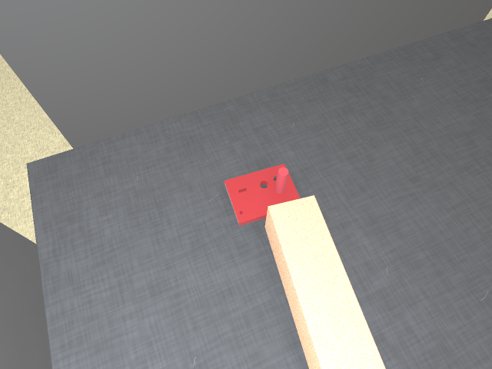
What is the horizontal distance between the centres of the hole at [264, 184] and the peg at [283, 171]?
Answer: 2.8 centimeters
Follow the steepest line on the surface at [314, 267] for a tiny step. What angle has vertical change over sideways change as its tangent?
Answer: 0 degrees
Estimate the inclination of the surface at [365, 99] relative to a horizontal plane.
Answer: 0 degrees
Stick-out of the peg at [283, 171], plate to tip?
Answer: 5.9 centimeters
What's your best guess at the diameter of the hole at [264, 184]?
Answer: 1.5 centimeters
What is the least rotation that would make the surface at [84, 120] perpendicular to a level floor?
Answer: 0 degrees
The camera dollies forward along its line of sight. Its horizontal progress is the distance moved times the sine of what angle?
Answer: 29 degrees
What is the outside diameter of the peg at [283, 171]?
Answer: 1.6 centimeters
